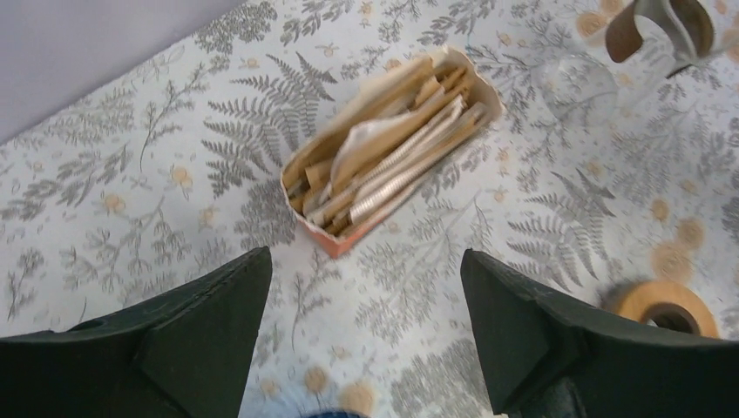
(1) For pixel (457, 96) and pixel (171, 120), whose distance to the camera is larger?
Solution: pixel (171, 120)
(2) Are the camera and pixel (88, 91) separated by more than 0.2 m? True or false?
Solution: True.
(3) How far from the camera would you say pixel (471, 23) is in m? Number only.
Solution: 0.391
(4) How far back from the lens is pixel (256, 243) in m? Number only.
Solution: 0.324
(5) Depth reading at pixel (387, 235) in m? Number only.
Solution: 0.340
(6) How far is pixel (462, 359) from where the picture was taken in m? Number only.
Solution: 0.328
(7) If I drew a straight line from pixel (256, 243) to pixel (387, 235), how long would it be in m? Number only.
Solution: 0.115
